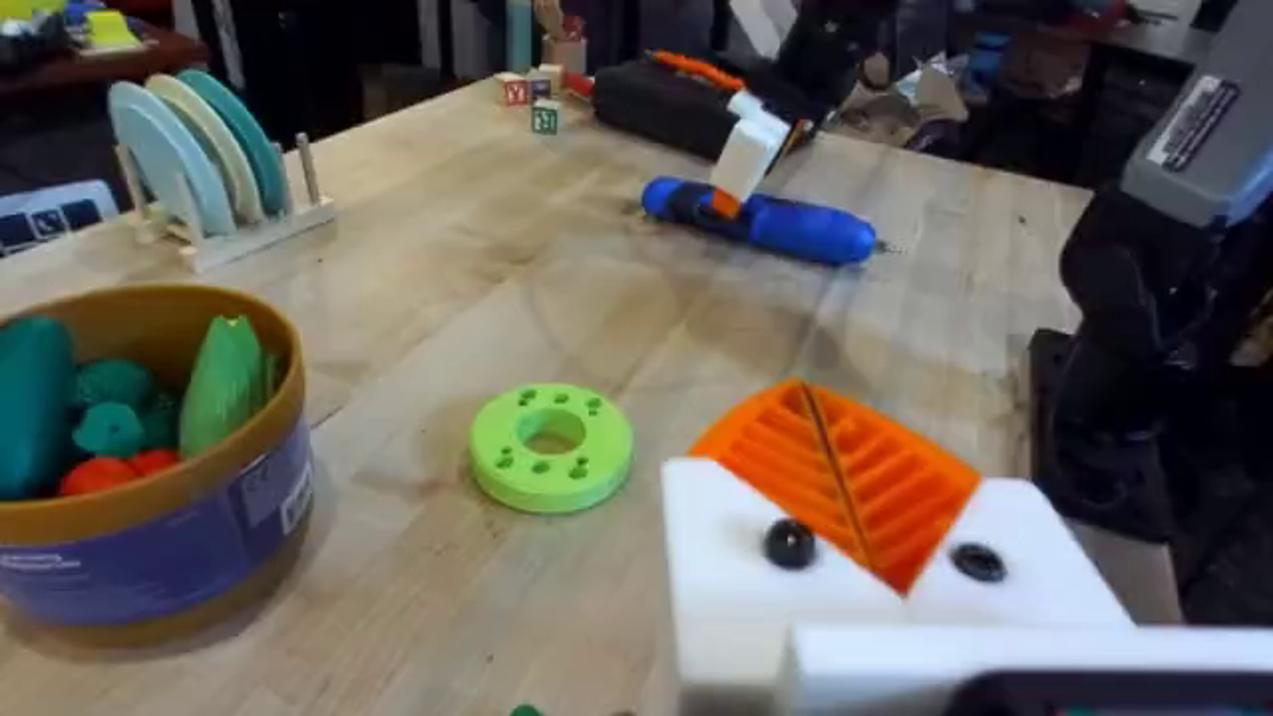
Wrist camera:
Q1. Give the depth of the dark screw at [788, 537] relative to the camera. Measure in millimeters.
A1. 105 millimeters

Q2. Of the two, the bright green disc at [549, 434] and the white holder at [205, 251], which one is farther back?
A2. the white holder

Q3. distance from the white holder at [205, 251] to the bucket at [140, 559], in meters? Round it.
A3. 0.34 meters

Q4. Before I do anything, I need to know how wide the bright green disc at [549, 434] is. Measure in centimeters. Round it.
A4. 8 centimeters

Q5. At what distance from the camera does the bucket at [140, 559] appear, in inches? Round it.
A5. 10 inches

